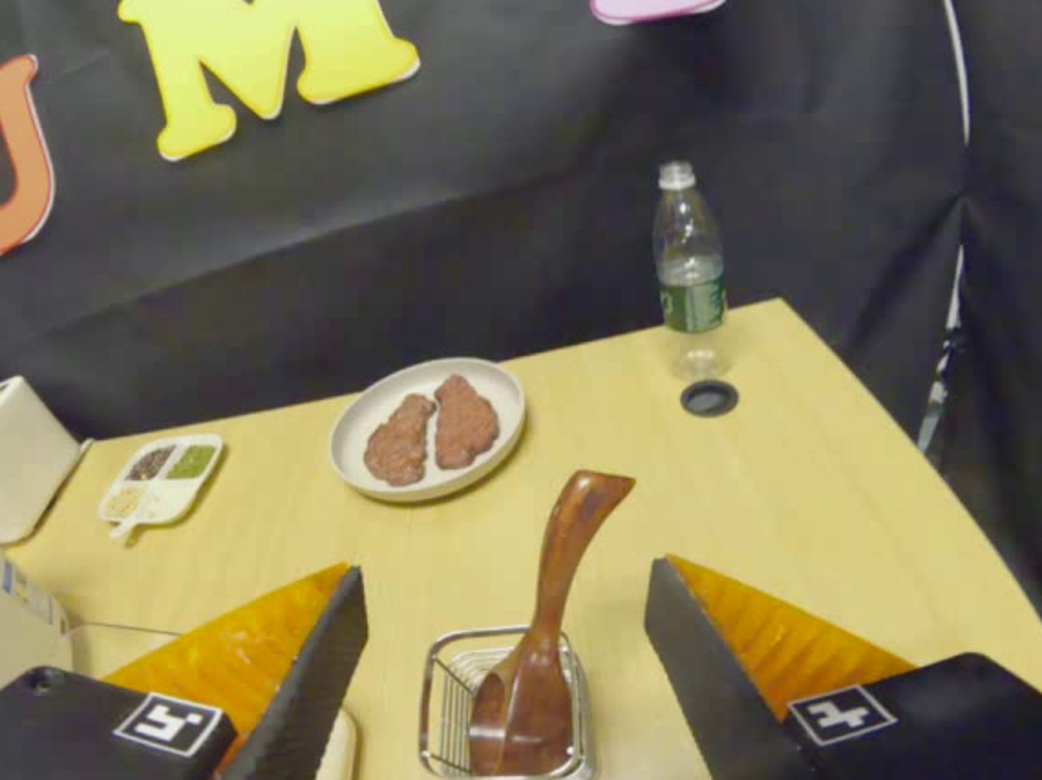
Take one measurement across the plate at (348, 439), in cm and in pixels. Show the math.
Real size ≈ 20.7 cm
Opposite edges: (331, 462), (523, 398)
Apparent size = √((523 - 331)² + (462 - 398)²) = 202 px
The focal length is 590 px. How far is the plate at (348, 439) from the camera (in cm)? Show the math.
Distance from the camera = focal length · real size / apparent size = 590 · 20.7 / 202 = 60.5 cm
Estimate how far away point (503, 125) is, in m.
0.656
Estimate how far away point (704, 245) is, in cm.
48.9
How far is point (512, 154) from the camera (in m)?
0.672
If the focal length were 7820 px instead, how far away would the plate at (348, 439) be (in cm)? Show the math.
Distance from the camera = focal length · real size / apparent size = 7820 · 20.7 / 202 = 801.4 cm
